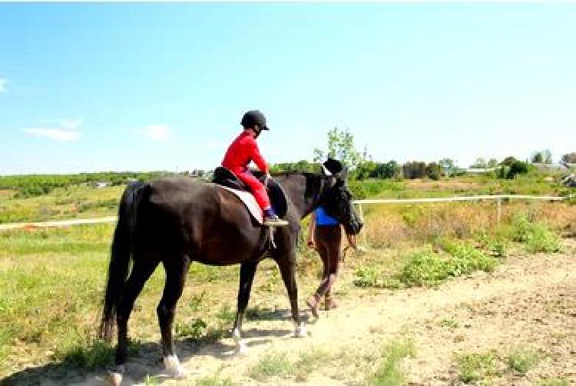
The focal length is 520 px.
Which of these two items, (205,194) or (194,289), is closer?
(205,194)

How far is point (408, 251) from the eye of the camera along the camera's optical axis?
1212cm

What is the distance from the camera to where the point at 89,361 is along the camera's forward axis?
5.55 m

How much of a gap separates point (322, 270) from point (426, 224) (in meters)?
4.87

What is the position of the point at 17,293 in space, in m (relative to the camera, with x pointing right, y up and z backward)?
(-4.39, -1.63, -8.44)

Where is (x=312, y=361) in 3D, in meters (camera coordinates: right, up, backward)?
(0.27, -1.81, -5.62)

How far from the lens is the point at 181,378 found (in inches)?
210

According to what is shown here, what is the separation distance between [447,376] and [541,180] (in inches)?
2250

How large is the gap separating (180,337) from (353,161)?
2087 centimetres

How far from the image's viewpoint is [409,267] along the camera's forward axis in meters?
9.84

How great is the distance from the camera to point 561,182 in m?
49.7

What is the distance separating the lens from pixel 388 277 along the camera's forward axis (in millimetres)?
9969

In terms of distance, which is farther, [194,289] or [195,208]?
[194,289]

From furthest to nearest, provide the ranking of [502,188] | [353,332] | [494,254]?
[502,188] > [494,254] > [353,332]

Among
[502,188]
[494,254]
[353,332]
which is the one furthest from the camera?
[502,188]

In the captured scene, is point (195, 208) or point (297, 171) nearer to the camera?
point (195, 208)

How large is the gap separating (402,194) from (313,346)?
37308 mm

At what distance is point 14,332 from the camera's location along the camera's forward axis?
632 centimetres

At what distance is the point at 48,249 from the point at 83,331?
1443 centimetres

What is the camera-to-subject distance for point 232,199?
5828 mm

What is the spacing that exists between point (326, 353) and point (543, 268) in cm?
650

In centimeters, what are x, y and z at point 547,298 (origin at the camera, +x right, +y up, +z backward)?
(400, -163, -804)

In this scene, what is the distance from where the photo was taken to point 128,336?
6.75m
